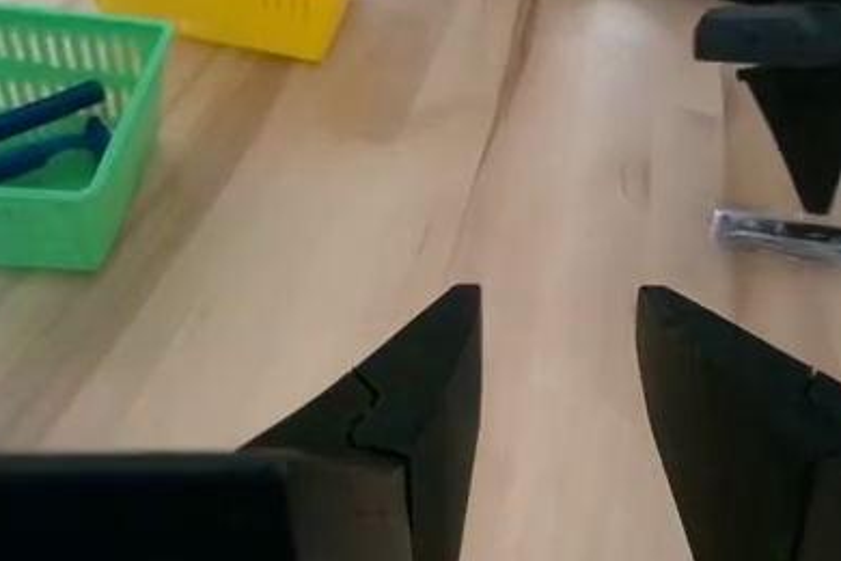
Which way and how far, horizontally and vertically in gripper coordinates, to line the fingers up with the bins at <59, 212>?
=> Left 16.5 centimetres, down 3.1 centimetres
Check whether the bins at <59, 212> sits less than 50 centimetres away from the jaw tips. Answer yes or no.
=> Yes
